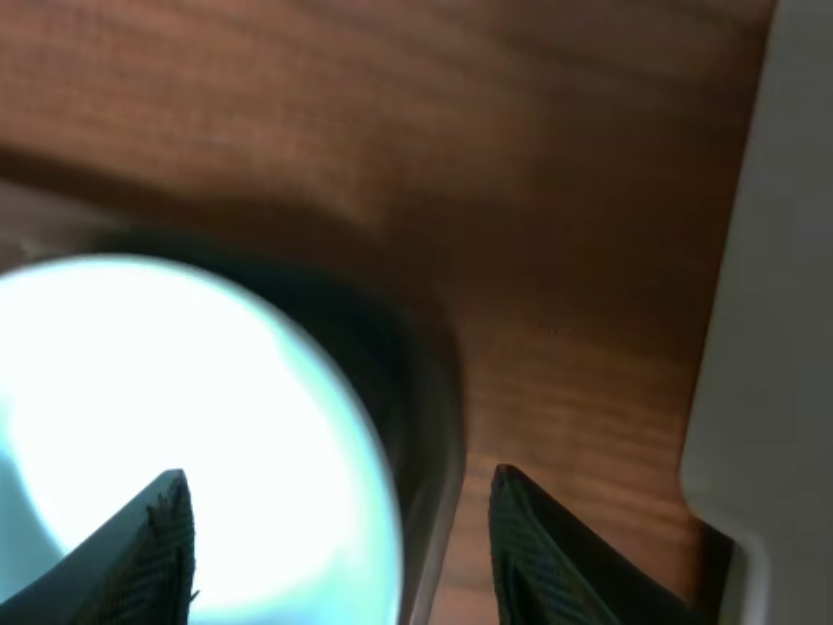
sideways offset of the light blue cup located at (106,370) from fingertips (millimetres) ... left 66
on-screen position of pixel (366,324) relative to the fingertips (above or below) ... above
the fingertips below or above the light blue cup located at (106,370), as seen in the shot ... below
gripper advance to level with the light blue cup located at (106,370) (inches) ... 2.4
